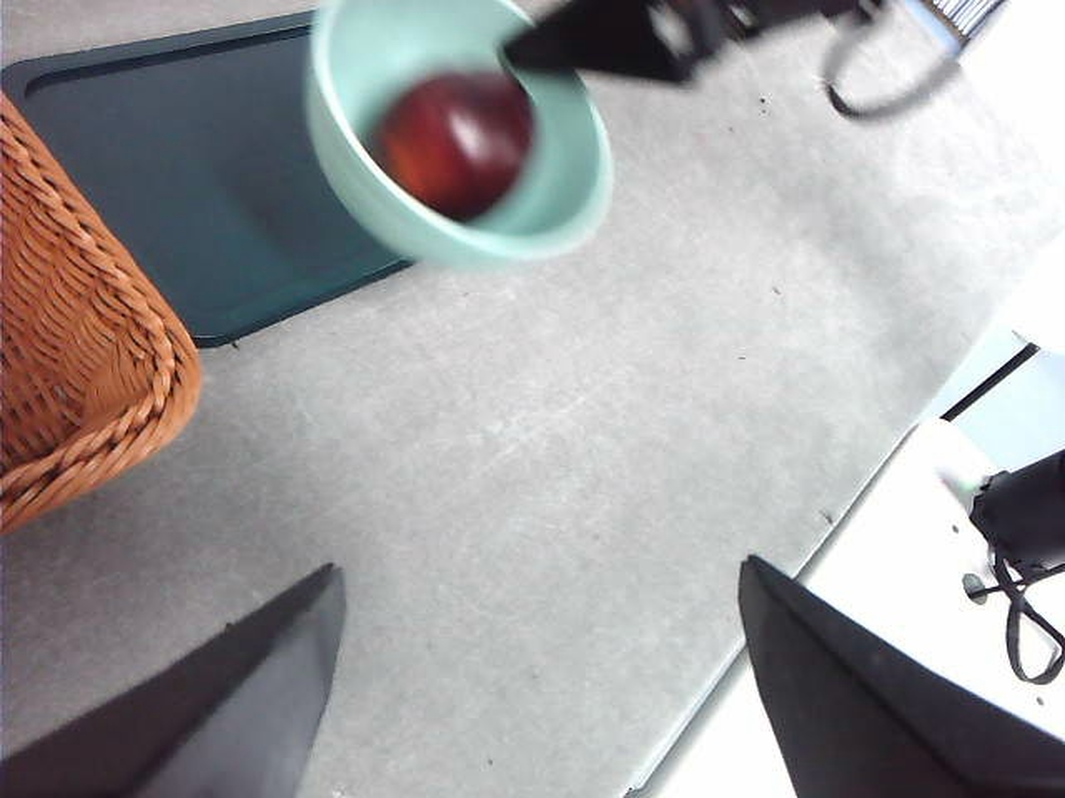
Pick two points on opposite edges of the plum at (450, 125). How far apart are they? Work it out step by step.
True span ~ 5.9 cm
Edge pixels: (411, 86), (511, 186)
Span in the image = sqrt((511 - 411)**2 + (186 - 86)**2) = 141 px
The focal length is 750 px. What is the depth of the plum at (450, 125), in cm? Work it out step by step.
Depth = focal length * true span / span in the image = 750 * 5.9 / 141 = 31.4 cm
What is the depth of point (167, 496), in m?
0.30
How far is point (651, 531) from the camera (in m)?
0.39
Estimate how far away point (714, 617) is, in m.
0.38
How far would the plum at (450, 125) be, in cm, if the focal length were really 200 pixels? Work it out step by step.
Depth = focal length * true span / span in the image = 200 * 5.9 / 141 = 8.4 cm
